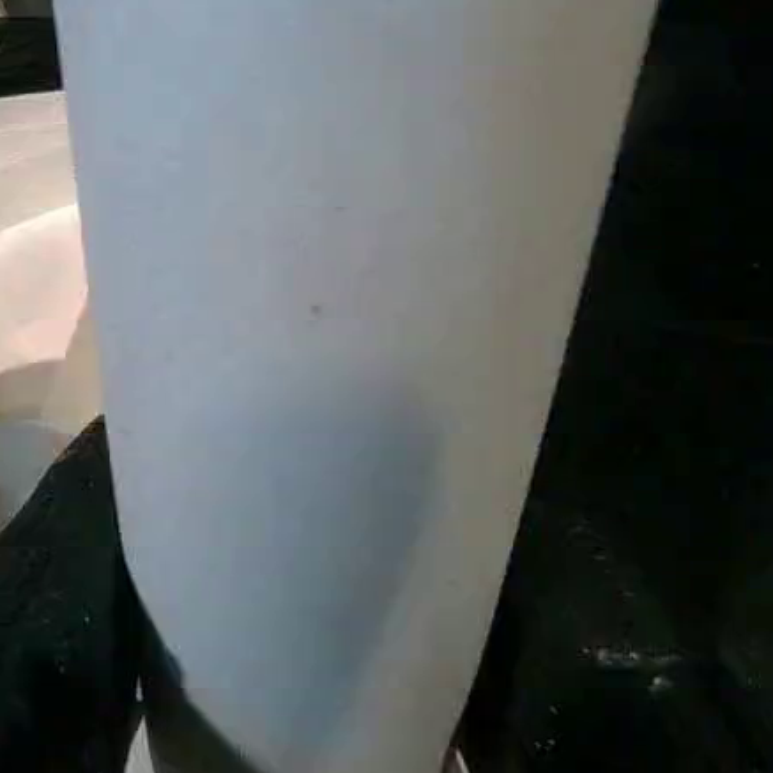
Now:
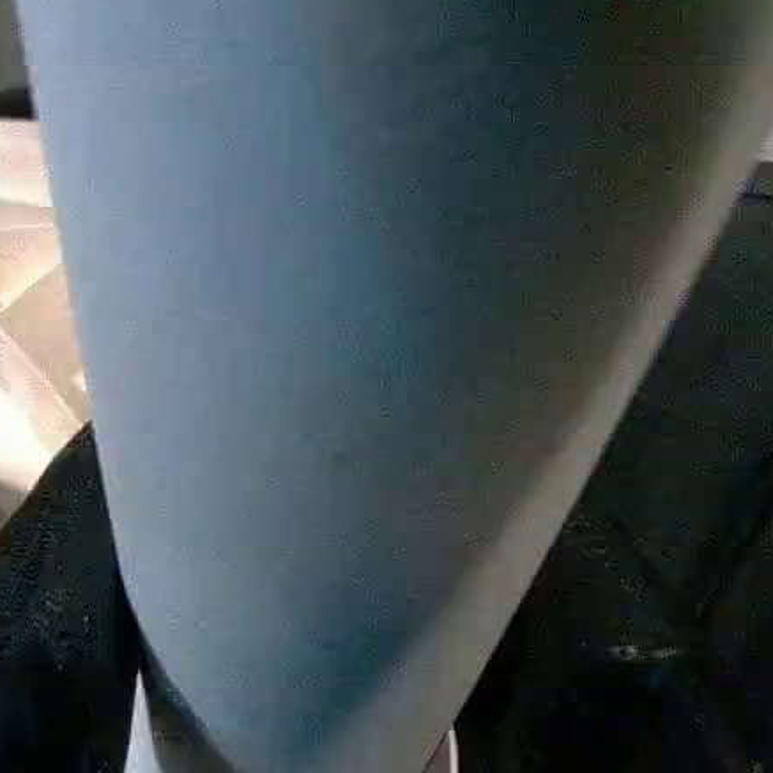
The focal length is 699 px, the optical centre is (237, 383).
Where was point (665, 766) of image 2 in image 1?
on the gripper
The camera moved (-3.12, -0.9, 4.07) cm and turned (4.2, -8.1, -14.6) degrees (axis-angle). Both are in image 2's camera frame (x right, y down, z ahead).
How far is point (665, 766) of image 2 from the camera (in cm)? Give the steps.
In image 1: it moves with the camera, so can't triangulate
Estimated depth ≈ 5.9 cm
